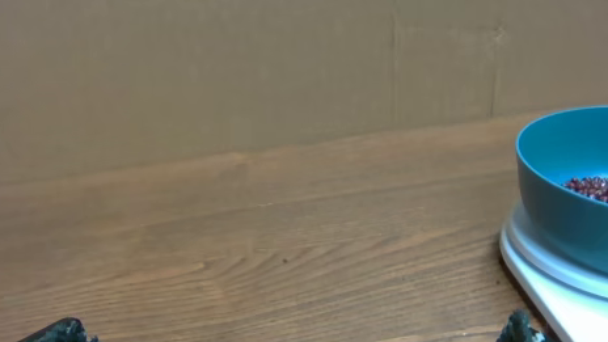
measured depth of the spot at pixel 26,231 = 48.5 centimeters.
the spot at pixel 216,239 z distance from camera = 42.6 centimeters.
the brown cardboard wall at 270,46-the spot at pixel 380,329 closer to camera = The spot at pixel 380,329.
measured depth of the spot at pixel 523,101 = 63.2 centimeters.
3D dist the brown cardboard wall at 270,46 to the spot at pixel 216,239 = 27.6 centimeters.
3D distance between the spot at pixel 523,101 and the spot at pixel 323,294 = 46.9 centimeters.
depth reading for the spot at pixel 501,232 = 35.2 centimeters.
